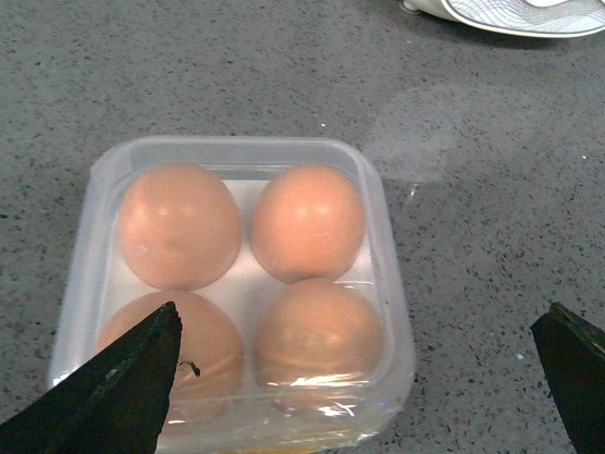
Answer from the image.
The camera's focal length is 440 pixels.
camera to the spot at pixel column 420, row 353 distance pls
17.7 cm
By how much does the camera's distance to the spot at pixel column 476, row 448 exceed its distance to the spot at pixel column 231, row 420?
3.9 cm
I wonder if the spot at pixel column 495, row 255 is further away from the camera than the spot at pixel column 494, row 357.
yes
